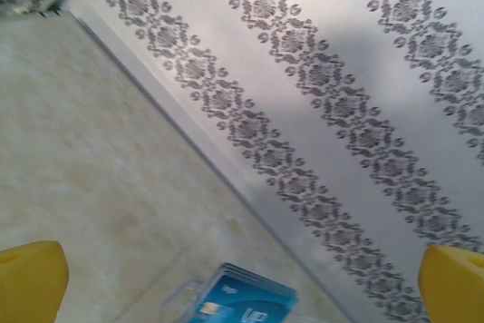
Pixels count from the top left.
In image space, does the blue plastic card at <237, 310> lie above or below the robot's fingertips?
below
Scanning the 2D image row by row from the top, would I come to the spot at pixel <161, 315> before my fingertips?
no
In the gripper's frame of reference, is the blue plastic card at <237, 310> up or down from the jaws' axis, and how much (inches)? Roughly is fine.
down 6 in
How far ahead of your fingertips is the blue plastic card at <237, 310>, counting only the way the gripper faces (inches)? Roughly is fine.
4 in
